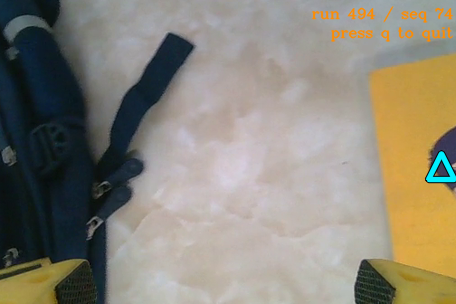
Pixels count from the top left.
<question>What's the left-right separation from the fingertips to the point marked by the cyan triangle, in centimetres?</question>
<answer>right 10.1 cm</answer>
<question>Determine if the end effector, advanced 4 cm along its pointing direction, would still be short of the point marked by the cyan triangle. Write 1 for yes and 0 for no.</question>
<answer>1</answer>
